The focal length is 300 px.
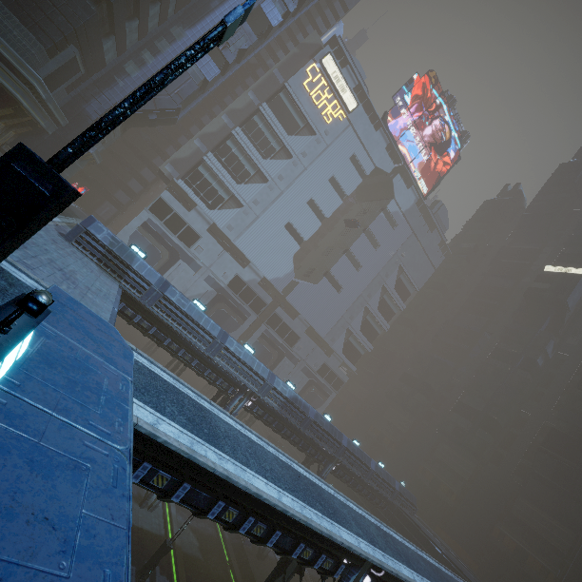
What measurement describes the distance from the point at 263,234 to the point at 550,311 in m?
50.7

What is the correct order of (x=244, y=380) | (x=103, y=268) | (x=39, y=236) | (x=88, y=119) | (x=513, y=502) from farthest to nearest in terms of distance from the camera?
(x=513, y=502) → (x=88, y=119) → (x=244, y=380) → (x=103, y=268) → (x=39, y=236)

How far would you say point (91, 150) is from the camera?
111 feet

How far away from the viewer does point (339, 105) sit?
52504mm

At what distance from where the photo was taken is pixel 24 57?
70.3 ft

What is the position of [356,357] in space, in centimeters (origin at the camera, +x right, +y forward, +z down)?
(1387, 6533, 1406)

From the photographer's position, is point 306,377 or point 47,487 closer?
point 47,487

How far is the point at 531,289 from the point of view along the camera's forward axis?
55856mm

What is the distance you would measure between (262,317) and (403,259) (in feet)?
109

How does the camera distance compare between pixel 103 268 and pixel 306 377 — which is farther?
pixel 306 377

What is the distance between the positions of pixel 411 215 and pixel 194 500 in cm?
6630

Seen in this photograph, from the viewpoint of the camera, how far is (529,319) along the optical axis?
5670 cm

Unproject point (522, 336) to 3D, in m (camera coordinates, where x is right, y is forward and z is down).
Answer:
(39.91, 53.11, 7.74)

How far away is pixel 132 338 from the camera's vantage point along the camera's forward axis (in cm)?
5752

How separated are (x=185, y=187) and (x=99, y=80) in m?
15.2

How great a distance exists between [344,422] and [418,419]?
16.3 metres

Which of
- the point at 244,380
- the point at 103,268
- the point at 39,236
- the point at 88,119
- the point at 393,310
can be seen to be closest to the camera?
the point at 39,236

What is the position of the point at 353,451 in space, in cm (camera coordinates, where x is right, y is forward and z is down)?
(653, 3226, 1682)

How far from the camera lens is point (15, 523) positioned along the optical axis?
119cm

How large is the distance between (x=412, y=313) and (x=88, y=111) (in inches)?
2748

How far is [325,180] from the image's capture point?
177 feet

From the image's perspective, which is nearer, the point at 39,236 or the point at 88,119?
the point at 39,236

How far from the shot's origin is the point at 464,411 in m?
51.0
